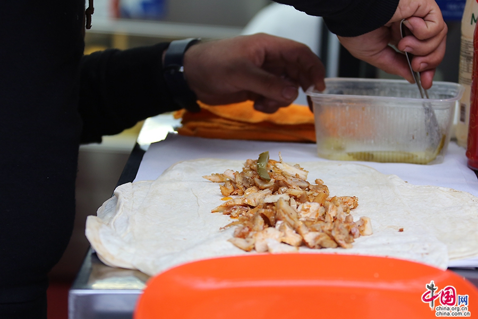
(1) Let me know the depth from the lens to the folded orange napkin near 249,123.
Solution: Seen from the camera, the folded orange napkin near 249,123 lies at a depth of 90.7 centimeters.
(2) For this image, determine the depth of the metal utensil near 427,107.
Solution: The camera depth at the metal utensil near 427,107 is 74.4 centimeters.
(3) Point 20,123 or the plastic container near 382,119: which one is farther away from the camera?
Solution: For point 20,123 versus the plastic container near 382,119, the deeper object is the plastic container near 382,119.
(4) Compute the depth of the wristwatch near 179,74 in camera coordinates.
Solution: By my estimate, the wristwatch near 179,74 is 85.8 centimeters from the camera.
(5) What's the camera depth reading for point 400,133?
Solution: Seen from the camera, point 400,133 lies at a depth of 76.2 centimeters.
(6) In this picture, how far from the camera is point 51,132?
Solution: Point 51,132 is at a depth of 66.5 centimeters.
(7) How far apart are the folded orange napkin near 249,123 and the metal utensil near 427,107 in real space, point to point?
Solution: The distance separating the folded orange napkin near 249,123 and the metal utensil near 427,107 is roughly 25.2 centimeters.
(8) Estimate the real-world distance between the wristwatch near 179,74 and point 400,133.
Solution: Measured in 3D, the distance from the wristwatch near 179,74 to point 400,133 is 28.4 centimeters.
